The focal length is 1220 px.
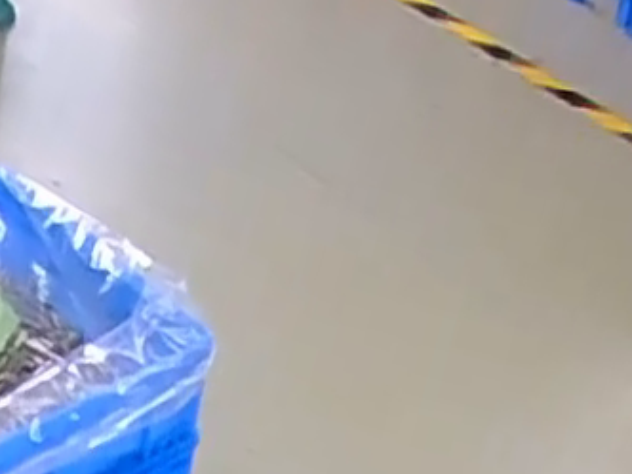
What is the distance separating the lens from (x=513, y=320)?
1579 mm

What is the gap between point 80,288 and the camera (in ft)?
3.201

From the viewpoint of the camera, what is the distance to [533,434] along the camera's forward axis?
1389mm

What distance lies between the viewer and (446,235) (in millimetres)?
1637

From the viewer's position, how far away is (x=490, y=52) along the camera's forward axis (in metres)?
1.878

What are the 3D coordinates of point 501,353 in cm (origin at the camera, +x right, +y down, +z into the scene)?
(23.6, 14.9, 157.9)

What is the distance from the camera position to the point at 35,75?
178.3 centimetres

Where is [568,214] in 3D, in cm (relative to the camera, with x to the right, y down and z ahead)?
(31.8, -2.6, 159.8)

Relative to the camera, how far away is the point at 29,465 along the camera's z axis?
2.670 ft

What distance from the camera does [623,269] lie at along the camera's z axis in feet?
5.177

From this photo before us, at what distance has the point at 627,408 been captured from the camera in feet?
4.717

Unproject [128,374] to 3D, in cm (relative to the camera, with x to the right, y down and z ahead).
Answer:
(-13.7, 10.0, 88.3)
